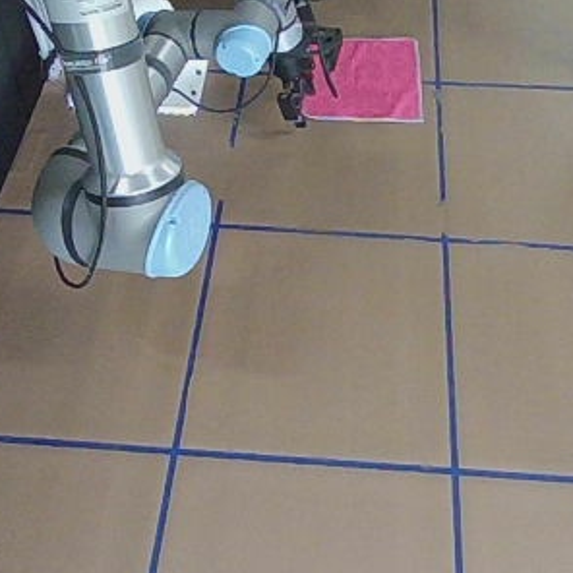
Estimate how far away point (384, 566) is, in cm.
93.3
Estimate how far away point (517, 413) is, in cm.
105.6
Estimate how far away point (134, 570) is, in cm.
93.3
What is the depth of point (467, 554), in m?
0.942
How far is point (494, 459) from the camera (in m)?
1.015
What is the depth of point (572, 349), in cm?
111.6
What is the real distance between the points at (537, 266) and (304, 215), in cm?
40.8
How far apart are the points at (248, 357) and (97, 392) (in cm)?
23.2
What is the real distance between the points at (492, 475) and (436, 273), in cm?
34.0
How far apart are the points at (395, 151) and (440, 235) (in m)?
0.205
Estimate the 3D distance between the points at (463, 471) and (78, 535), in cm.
53.6
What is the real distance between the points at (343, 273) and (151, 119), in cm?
51.0
